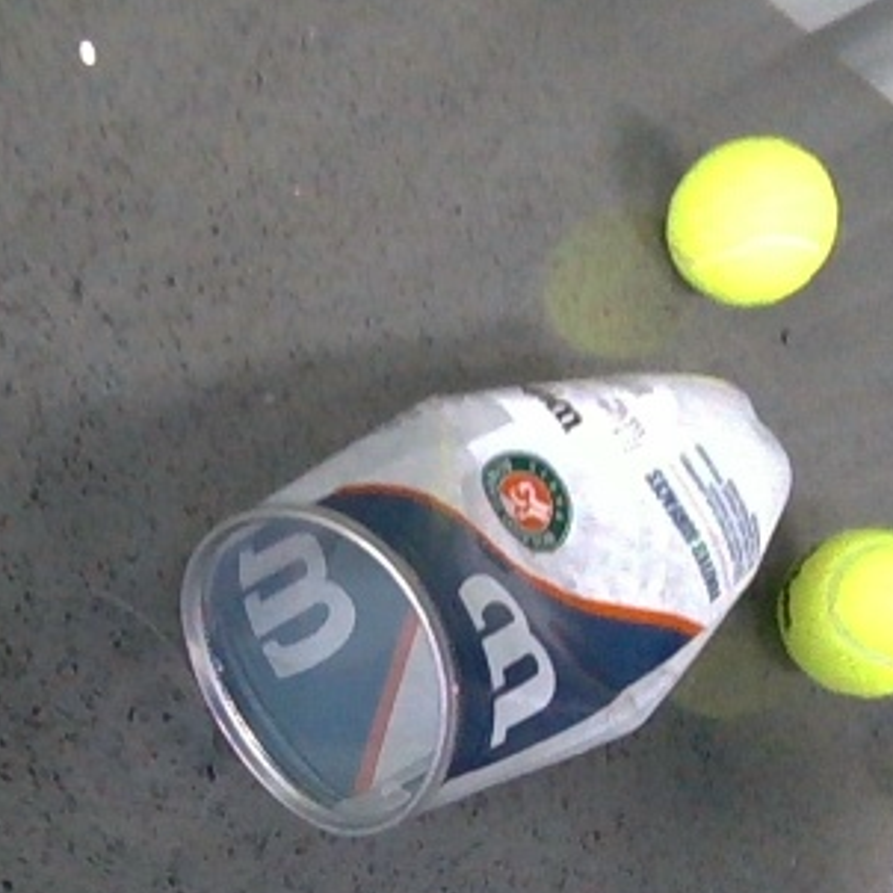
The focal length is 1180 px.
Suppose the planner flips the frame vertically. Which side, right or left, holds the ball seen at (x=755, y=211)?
Right.

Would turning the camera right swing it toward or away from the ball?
Toward.

